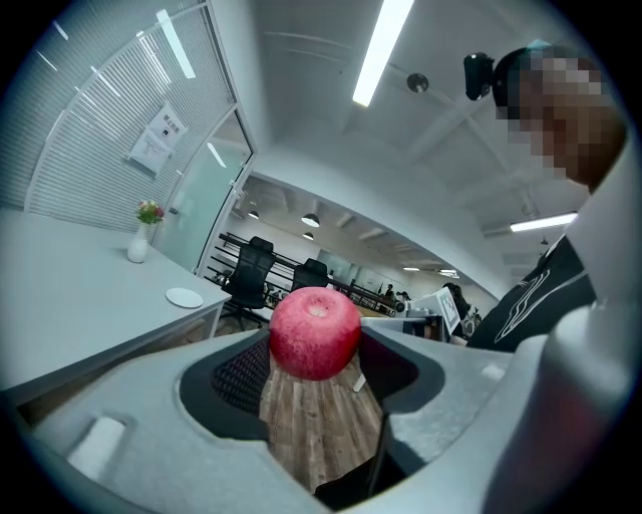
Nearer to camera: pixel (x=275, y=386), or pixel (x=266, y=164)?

Going with pixel (x=275, y=386).

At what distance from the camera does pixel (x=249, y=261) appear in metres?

2.03 m.

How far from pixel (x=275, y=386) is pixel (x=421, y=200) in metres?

Around 3.74 m.

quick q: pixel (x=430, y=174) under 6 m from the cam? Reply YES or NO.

YES

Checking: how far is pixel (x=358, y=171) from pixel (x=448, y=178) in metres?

approx 2.05 m

